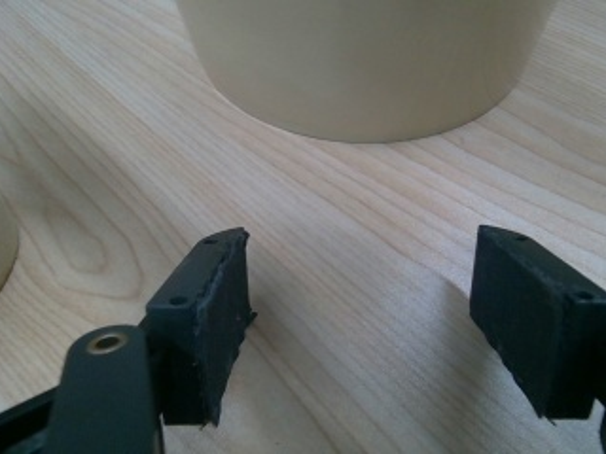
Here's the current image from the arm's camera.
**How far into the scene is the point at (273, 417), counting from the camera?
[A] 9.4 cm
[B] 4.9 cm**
[A]

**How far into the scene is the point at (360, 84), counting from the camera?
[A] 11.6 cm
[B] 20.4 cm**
[A]

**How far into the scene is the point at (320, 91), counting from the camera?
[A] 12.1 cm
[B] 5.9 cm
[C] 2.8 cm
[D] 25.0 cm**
[A]

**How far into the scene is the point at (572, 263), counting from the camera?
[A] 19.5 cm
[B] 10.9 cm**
[B]

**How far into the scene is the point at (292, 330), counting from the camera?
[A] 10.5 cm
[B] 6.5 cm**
[A]

